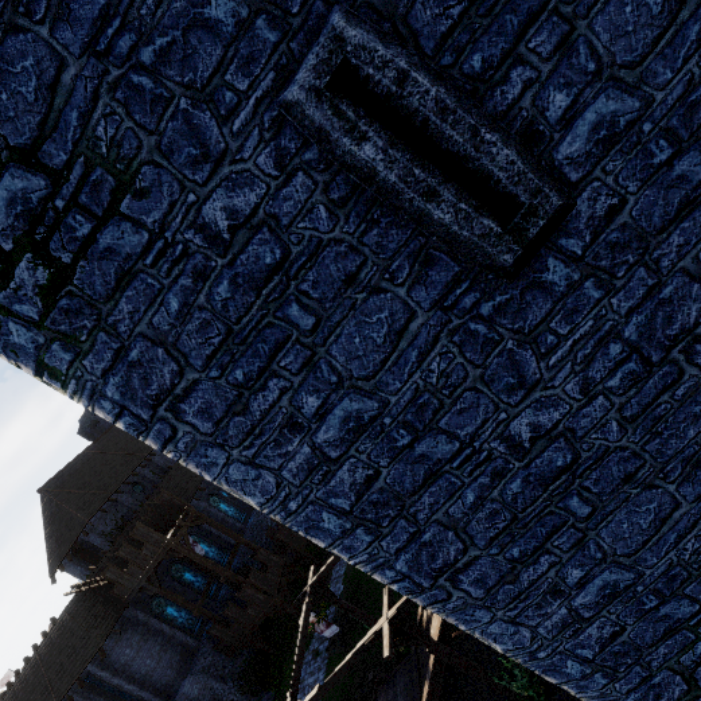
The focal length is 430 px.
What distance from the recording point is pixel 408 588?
17.3 feet

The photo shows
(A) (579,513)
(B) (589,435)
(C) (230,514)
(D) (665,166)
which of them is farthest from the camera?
(C) (230,514)

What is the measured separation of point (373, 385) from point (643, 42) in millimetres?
3704

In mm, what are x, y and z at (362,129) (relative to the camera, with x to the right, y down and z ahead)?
(103, -1758, 3296)

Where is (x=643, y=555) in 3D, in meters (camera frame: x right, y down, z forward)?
(3.30, 2.28, 4.81)

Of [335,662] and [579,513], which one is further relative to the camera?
[335,662]

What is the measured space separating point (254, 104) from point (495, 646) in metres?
6.66

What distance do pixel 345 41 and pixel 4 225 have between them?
3399mm

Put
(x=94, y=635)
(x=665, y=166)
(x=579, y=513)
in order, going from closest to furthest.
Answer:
(x=665, y=166) < (x=579, y=513) < (x=94, y=635)

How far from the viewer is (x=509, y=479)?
180 inches

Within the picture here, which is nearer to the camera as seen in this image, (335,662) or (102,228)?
(102,228)

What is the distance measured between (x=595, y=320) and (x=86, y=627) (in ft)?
121

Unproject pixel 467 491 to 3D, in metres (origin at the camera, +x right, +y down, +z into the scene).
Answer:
(1.27, 1.50, 4.66)

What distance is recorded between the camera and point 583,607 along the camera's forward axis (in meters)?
5.11

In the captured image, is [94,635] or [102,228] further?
[94,635]

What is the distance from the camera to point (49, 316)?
168 inches

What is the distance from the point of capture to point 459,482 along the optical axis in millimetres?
4628

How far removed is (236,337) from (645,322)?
3905 millimetres

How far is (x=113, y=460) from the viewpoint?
149 ft

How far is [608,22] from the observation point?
3106 mm

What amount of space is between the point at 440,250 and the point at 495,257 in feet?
1.62

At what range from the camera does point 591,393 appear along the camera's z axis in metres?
4.19

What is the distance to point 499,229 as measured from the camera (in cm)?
349
